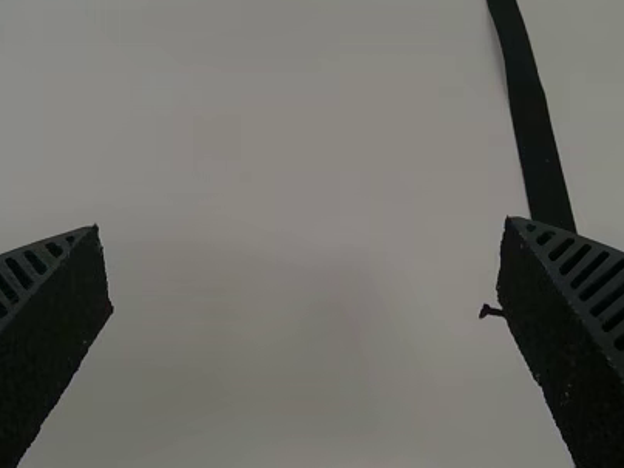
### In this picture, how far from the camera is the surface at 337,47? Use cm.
That's 44.1 centimetres.

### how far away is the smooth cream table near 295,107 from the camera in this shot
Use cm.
Around 40.3 centimetres.

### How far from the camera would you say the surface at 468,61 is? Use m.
That's 0.427 metres.

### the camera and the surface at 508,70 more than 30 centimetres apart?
Yes

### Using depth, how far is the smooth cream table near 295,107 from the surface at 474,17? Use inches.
6.6 inches or so.

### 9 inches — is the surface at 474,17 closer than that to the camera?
No

